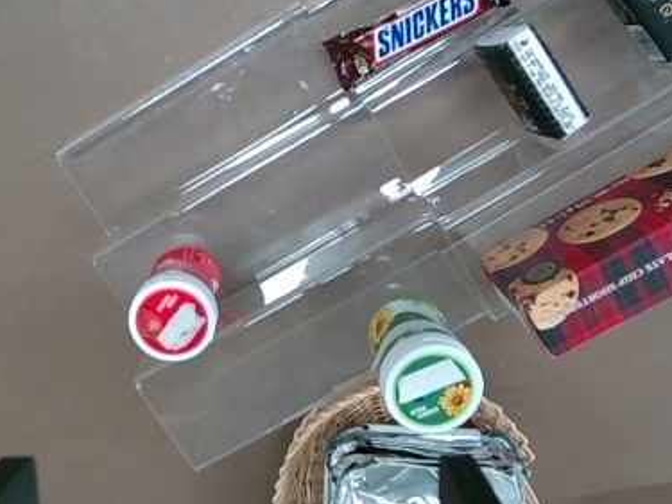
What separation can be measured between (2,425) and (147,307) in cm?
29.9

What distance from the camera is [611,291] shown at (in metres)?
0.391

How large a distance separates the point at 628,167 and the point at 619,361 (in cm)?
17.0

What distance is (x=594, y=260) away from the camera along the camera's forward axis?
0.397 metres

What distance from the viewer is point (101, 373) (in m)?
0.601

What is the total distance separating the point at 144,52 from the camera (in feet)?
1.737

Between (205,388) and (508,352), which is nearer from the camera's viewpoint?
(205,388)

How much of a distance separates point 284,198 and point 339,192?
0.045 metres

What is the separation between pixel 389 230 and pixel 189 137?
172mm

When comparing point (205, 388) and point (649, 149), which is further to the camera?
point (649, 149)

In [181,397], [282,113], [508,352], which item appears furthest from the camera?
[508,352]

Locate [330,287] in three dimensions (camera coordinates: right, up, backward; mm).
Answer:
(-4, -26, -518)

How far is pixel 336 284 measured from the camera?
0.520 meters

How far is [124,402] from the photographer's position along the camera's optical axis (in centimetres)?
61.1

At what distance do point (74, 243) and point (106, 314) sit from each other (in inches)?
2.62

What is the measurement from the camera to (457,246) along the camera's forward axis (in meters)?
0.459

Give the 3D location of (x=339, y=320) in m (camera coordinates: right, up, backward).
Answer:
(0.002, -0.045, -0.473)

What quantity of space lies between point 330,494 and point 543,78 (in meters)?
0.343

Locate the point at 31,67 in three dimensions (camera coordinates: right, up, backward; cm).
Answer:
(-23.2, 14.1, -52.4)

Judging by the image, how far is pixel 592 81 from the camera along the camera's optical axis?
56.4 cm

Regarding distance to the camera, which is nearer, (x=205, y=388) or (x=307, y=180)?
(x=205, y=388)

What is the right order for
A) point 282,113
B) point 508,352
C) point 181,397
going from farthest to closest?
1. point 508,352
2. point 282,113
3. point 181,397

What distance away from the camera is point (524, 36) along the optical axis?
433 millimetres
